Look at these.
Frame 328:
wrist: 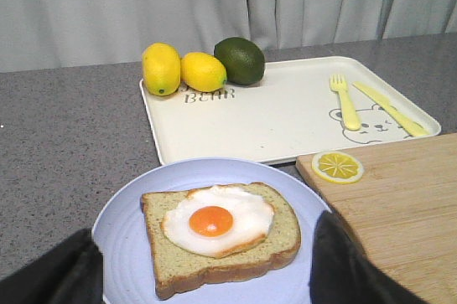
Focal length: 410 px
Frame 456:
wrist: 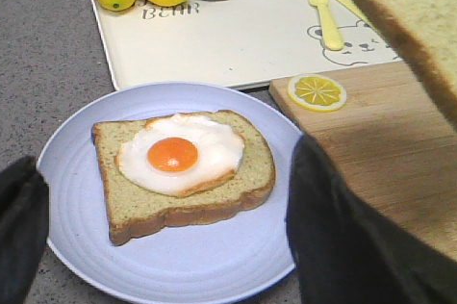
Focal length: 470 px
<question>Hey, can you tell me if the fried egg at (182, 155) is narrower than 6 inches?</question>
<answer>Yes.</answer>
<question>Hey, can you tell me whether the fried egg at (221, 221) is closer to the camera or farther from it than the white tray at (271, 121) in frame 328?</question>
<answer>Closer.</answer>
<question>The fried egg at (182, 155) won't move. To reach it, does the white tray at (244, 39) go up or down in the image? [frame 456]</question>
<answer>Down.</answer>
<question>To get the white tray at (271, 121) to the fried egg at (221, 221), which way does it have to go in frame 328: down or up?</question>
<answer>Down.</answer>
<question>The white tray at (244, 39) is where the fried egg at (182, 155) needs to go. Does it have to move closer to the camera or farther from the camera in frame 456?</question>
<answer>Farther.</answer>
